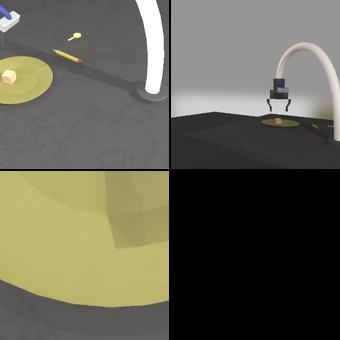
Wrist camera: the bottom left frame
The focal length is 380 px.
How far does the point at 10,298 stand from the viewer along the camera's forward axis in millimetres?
216

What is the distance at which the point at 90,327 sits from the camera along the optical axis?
0.728 ft

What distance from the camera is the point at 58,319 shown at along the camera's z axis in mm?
220

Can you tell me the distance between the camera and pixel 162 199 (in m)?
0.19

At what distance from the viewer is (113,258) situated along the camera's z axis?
7.57 inches
